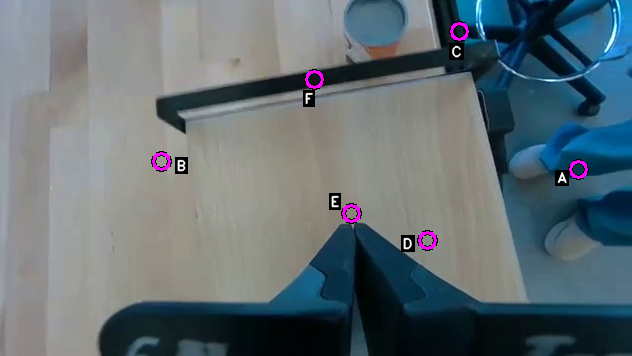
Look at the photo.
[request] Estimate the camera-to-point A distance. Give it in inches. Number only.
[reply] 35.5
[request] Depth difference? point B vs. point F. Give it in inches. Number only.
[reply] 7.3
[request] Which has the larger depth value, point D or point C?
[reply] point C
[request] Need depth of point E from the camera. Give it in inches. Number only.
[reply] 8.0
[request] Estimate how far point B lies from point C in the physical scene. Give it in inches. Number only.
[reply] 14.8
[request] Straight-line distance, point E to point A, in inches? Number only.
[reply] 39.6
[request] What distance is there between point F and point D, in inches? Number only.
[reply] 4.7
